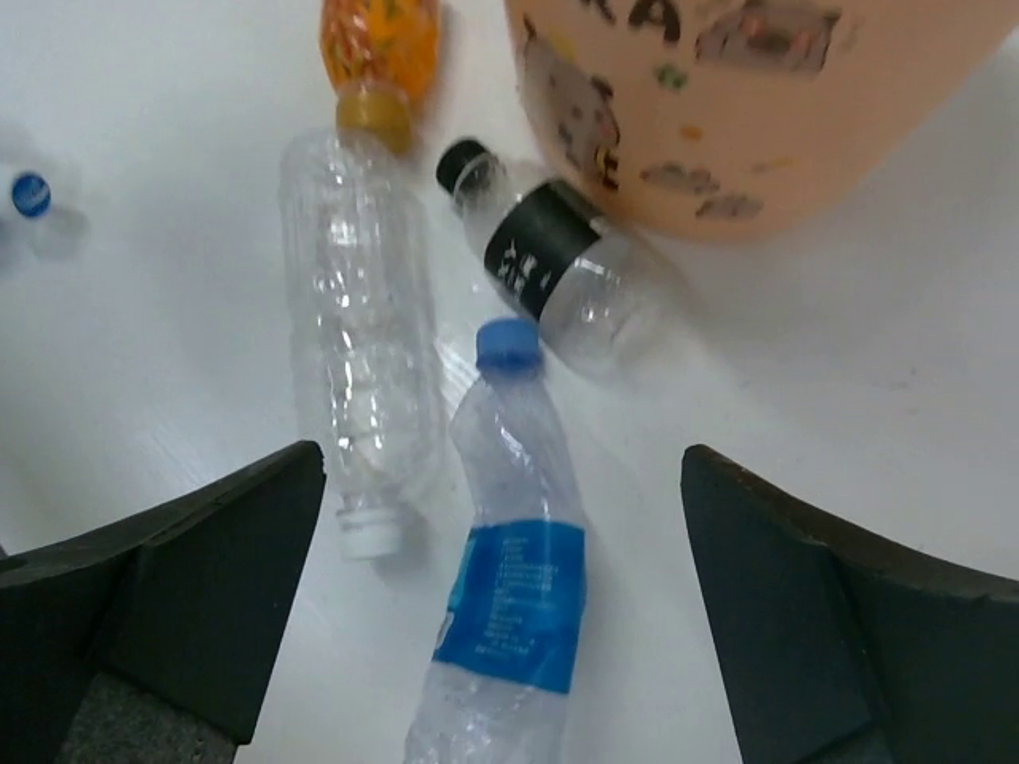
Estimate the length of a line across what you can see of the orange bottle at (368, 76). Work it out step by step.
Actual size ≈ 5.6 cm
Edges: (330, 76), (432, 76)
Apparent size = 432 - 330 = 102 px
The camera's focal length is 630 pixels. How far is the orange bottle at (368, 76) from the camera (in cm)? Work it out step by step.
Distance from the camera = focal length × actual size / apparent size = 630 × 5.6 / 102 = 34.6 cm
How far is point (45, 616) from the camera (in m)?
0.065
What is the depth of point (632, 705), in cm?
29.9
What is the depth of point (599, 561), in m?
0.314
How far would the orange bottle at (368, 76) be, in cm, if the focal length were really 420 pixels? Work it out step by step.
Distance from the camera = focal length × actual size / apparent size = 420 × 5.6 / 102 = 23.1 cm
